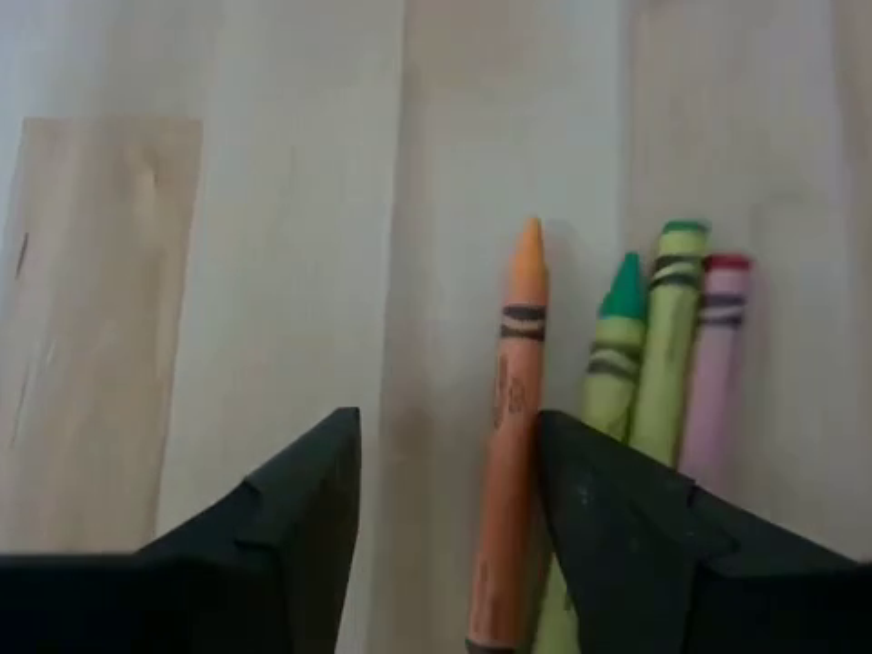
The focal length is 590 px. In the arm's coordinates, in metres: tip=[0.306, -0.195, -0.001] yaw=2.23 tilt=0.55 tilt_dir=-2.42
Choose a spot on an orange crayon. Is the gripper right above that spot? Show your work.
Orange crayon: at (498, 569)
Where the gripper would land: (451, 435)
Gap right in the picture: about 0.008 m
Gap up in the picture: about -0.024 m
Picture right, in the arm's axes = (cos(yaw), sin(yaw)) = (cos(2.23), sin(2.23)) = (-0.612, 0.790)
Picture up, in the arm's axes = (-sin(yaw), cos(yaw)) = (-0.790, -0.612)
Move = gap right * picture right + gap up * picture up = 0.008 * (-0.612, 0.790) + (-0.024) * (-0.790, -0.612) = (0.014, 0.021) m
Goal = tip + move = (0.306, -0.195) + (0.014, 0.021) = (0.320, -0.174) m
Distance to move = sqrt(0.014^2 + 0.021^2) = 0.025 m
Lined up (within 0.02 m)? 0.025 >= 0.02, so no
